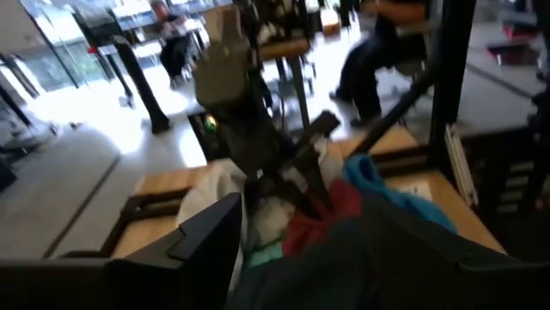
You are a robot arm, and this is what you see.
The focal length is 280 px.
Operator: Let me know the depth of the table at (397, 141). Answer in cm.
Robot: 66.9 cm
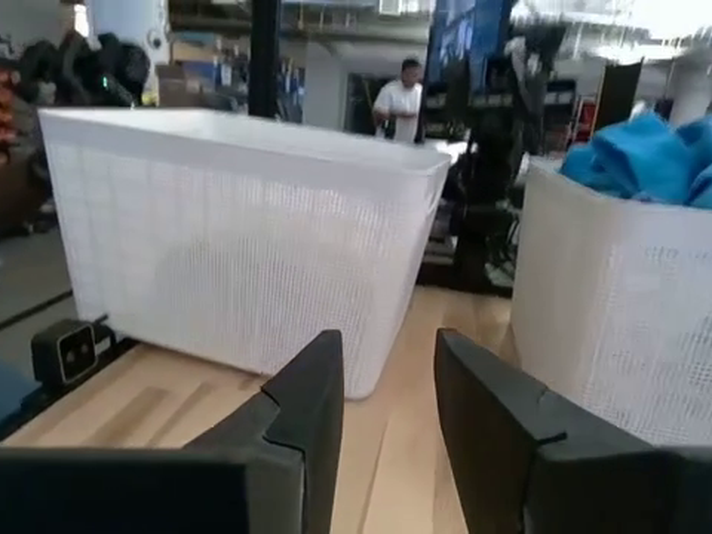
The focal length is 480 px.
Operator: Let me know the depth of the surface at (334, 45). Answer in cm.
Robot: 530.7 cm
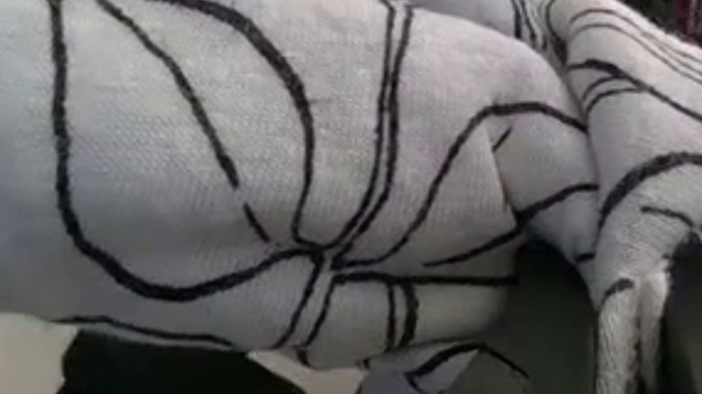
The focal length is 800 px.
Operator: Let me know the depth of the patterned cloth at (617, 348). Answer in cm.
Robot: 7.8 cm
